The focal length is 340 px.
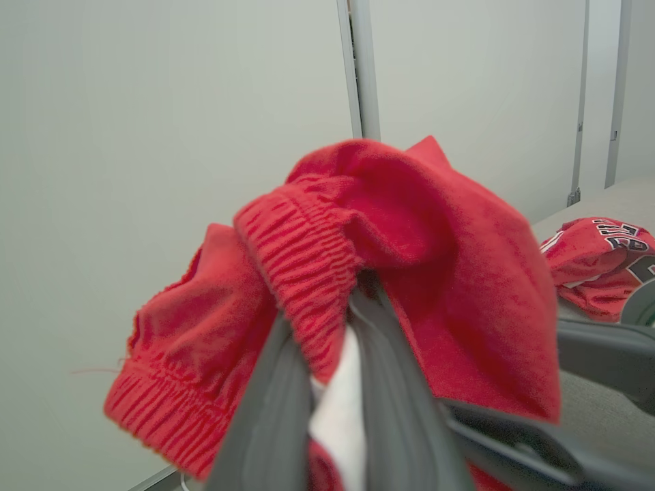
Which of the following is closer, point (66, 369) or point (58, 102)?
point (58, 102)

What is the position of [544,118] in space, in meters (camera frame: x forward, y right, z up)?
(1.107, 0.766, 0.449)

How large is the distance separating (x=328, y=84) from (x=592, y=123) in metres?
1.163

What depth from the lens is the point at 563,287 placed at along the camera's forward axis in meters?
0.436

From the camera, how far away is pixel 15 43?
0.409m

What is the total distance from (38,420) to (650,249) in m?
0.913

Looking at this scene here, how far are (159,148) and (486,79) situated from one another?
860 millimetres

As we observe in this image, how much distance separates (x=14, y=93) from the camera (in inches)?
16.63

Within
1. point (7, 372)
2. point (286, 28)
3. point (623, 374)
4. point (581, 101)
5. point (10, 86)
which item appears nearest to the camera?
point (623, 374)

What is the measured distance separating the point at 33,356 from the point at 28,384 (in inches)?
1.77

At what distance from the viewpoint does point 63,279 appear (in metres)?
0.504

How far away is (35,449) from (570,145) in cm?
177.1

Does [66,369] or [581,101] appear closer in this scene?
[66,369]

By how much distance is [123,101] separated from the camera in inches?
19.22

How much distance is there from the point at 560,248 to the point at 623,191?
0.597 meters

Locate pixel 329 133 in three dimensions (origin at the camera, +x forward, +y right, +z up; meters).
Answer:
(0.684, 0.006, 0.233)

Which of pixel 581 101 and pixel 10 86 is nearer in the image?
pixel 10 86

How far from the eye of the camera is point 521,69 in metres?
0.970

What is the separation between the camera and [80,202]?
491 millimetres

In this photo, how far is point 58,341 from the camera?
1.702ft

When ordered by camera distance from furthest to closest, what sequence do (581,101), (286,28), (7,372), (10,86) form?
(581,101) > (286,28) > (7,372) > (10,86)

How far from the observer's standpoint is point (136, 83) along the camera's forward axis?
0.490 metres

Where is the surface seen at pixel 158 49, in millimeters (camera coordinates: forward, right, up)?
(493, -252, 294)
